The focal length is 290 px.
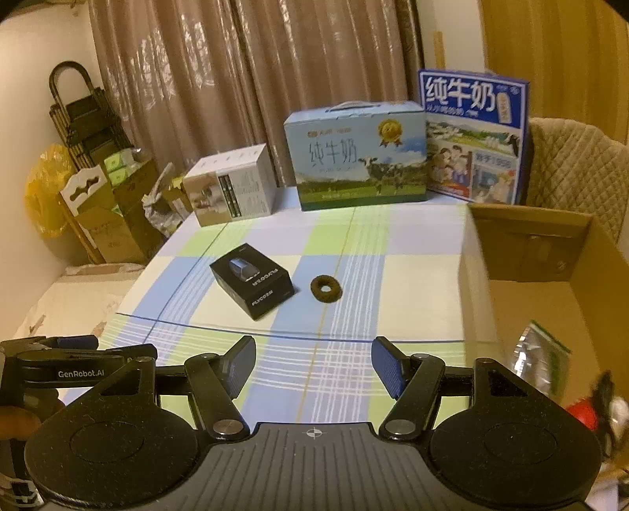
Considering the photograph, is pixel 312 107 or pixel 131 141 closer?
pixel 312 107

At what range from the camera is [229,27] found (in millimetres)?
1016

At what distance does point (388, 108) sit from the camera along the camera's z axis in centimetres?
49.2

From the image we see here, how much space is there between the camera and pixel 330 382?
33.0 centimetres

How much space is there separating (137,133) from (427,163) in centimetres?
181.8

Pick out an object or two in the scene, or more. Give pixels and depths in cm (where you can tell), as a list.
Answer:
- padded chair (570, 165)
- silver-green packet (545, 355): 24.0 cm
- open cardboard box (550, 275): 34.8 cm
- hair tie (325, 289)

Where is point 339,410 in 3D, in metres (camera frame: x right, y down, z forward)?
(0.027, 0.152, 0.299)

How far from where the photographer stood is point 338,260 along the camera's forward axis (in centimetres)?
49.4

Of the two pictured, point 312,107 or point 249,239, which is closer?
point 249,239

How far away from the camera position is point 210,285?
50.0 cm

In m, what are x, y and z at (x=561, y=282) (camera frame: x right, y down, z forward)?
(0.393, 0.016, 0.347)

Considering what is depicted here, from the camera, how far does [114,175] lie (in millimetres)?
1202

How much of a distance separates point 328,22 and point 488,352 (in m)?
1.483

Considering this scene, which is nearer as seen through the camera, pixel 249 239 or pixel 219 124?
pixel 249 239

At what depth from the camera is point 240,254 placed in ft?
1.569

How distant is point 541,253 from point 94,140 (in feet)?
6.988

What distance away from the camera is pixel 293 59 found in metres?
1.149

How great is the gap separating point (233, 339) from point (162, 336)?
0.132 meters
